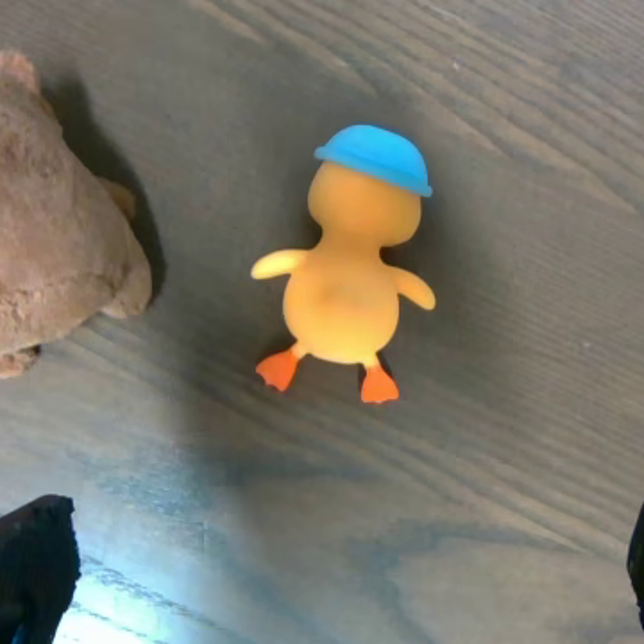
Is the brown plush most distant from the left or right edge of the photo?
Answer: right
Sweeping a ruler's edge top-to-bottom across the picture, which object does it meet first, the brown plush or the blue cap at pixel (364, 149)?
Answer: the blue cap
Suppose the brown plush and the blue cap at pixel (364, 149) switched positions. On which side of the brown plush would the blue cap at pixel (364, 149) then be, left or right?
Answer: left
